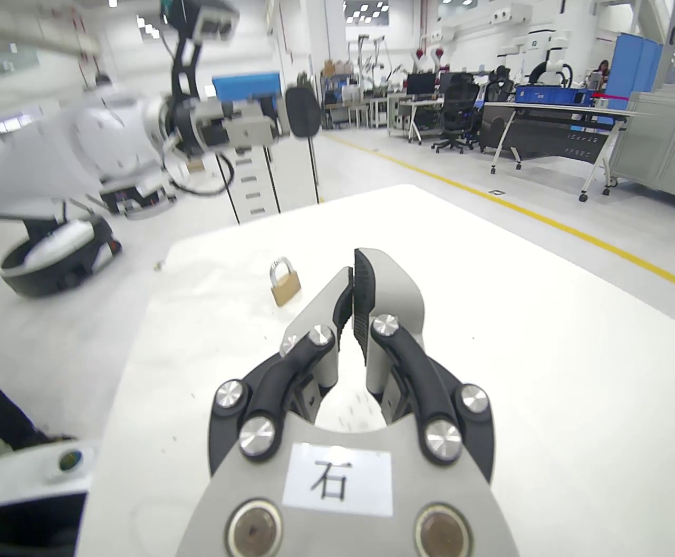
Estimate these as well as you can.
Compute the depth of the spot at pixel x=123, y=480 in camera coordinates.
That's 0.189 m.

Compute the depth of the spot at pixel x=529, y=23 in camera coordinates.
That's 4.447 m.

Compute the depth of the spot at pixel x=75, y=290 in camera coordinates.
That's 1.684 m.

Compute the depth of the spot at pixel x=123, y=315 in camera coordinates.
That's 1.385 m.

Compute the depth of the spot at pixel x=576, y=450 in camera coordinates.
That's 0.169 m.

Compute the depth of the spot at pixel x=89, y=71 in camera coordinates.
That's 4.474 m.

